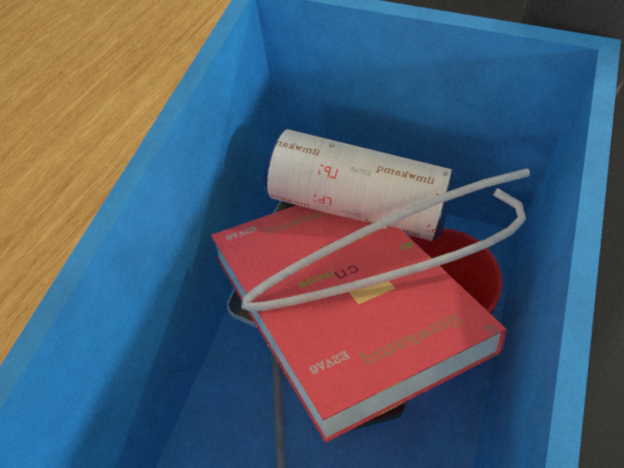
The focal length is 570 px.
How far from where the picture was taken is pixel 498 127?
17.33 inches

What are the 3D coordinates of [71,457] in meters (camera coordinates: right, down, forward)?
(-0.138, 0.128, 0.331)

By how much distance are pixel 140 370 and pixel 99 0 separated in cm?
200.5

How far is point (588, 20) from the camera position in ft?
1.20

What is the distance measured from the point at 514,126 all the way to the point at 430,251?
116mm

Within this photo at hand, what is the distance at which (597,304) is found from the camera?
50.0 centimetres

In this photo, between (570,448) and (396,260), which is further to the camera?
(396,260)

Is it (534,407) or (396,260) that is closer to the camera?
(534,407)

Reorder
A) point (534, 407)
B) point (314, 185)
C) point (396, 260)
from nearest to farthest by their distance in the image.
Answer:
point (534, 407) < point (396, 260) < point (314, 185)

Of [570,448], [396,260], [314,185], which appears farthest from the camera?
[314,185]

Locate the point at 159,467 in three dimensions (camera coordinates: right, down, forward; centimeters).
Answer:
(-12.0, 18.4, 45.3)

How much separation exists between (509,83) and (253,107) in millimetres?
196

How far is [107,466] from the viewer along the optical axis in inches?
14.78

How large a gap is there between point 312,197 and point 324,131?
12.4cm

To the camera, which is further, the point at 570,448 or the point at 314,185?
the point at 314,185

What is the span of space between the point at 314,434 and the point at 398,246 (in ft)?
0.58

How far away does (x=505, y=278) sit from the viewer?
51.7cm

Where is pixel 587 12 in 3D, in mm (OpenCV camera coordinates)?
(176, -142, 363)

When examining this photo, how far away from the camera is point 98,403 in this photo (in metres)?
0.35

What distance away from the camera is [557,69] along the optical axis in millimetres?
379

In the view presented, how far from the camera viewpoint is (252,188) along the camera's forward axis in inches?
19.88

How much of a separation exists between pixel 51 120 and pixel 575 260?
5.826ft

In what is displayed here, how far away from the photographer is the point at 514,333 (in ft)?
1.32
